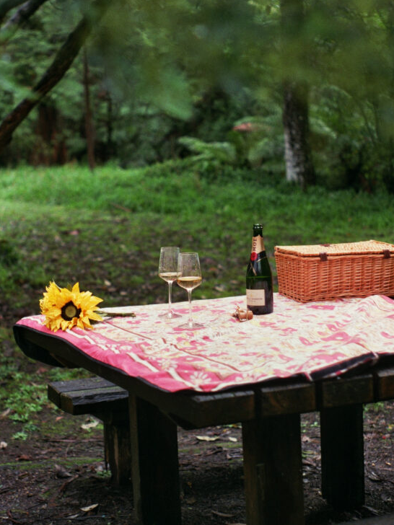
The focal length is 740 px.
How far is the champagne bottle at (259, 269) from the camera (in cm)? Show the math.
Edges: (256, 224), (260, 314)
Physical span ≈ 37.2 cm
Span in pixels = √((260 - 256)² + (314 - 224)²) = 90 px
Depth = focal length × physical span / span in pixels = 740 × 37.2 / 90 = 305.9 cm
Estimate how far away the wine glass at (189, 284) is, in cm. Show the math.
Edges: (188, 252), (190, 329)
Physical span ≈ 29.5 cm
Span in pixels = √((190 - 188)² + (329 - 252)²) = 77 px
Depth = focal length × physical span / span in pixels = 740 × 29.5 / 77 = 283.5 cm
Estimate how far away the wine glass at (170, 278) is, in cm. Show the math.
Edges: (169, 246), (168, 318)
Physical span ≈ 28.4 cm
Span in pixels = √((169 - 168)² + (318 - 246)²) = 72 px
Depth = focal length × physical span / span in pixels = 740 × 28.4 / 72 = 291.9 cm
